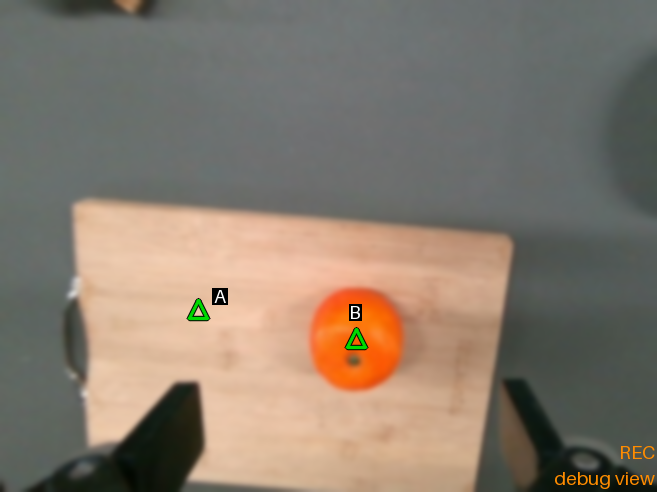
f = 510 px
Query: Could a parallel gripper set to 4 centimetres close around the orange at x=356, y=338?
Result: No.
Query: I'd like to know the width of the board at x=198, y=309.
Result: 33 centimetres.
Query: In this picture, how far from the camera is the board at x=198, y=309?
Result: 40 centimetres.
